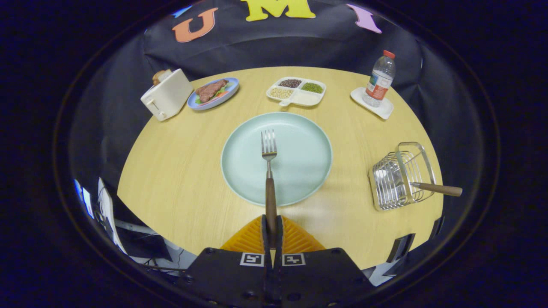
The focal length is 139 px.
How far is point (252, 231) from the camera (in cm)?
10.3
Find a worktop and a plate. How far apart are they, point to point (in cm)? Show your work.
Worktop: at (171, 171), depth ≈ 26.4 cm
Plate: at (300, 162), depth ≈ 25.2 cm
Offset in the image plane ≈ 30.5 cm
Depth offset = 26.4 - 25.2 = 1.2 cm
Distance = sqrt(offset in the image plane^2 + depth offset^2) = sqrt(30.5^2 + 1.2^2) = 30.5 cm
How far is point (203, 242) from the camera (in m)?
0.17
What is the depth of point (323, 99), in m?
0.35
